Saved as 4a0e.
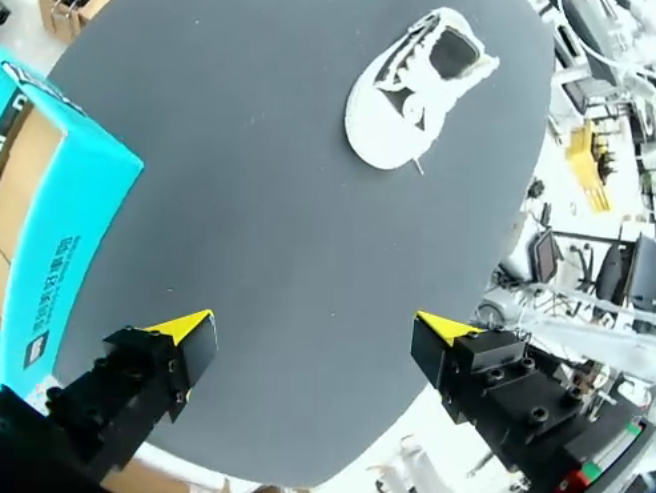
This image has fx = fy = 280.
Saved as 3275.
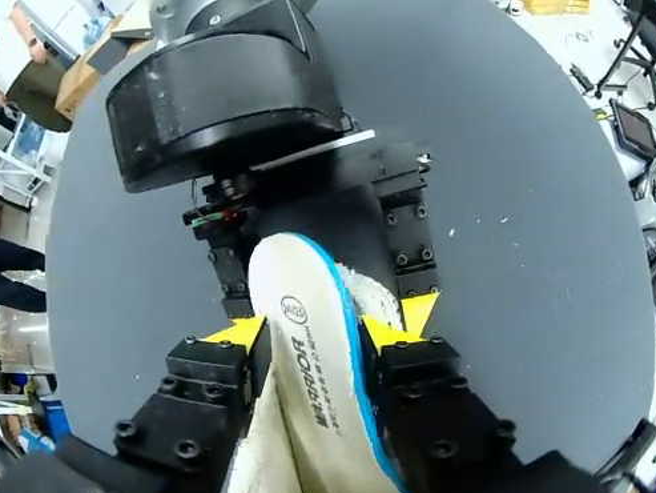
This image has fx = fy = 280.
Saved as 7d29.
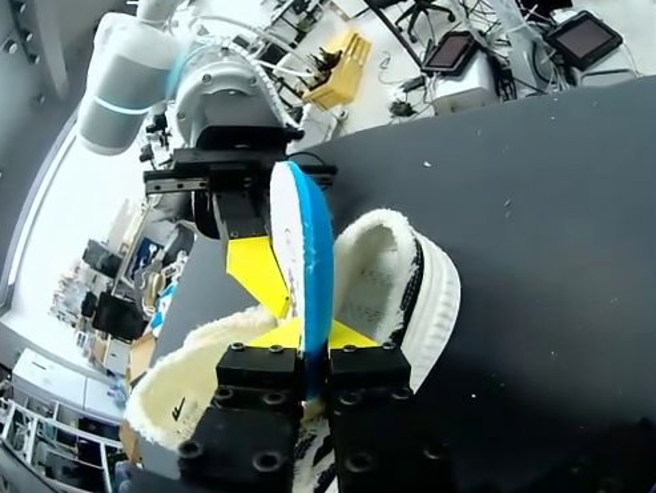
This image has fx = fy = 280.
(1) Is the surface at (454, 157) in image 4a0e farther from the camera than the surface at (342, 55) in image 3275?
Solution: yes
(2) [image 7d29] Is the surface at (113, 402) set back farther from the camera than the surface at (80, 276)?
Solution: no
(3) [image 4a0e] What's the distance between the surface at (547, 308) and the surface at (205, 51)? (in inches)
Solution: 63.1 inches
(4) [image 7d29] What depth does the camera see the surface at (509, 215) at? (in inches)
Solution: 5.5 inches
